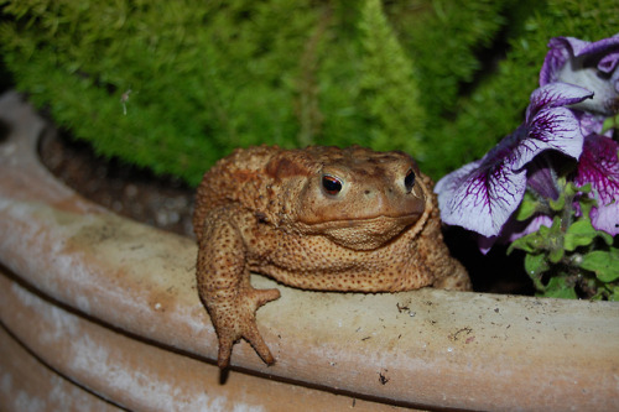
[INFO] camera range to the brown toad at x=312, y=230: 0.269 meters
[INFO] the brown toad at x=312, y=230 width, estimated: 0.078 meters
